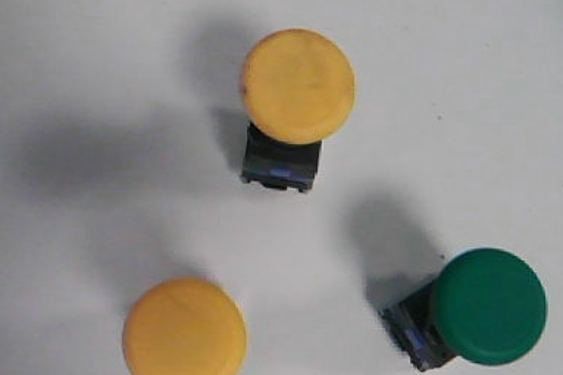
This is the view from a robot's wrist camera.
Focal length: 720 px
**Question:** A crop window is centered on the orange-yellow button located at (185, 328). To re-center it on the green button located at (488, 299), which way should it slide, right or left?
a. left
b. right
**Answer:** b. right

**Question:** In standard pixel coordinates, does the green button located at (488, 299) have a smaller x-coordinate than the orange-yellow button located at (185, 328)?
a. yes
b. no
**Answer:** b. no

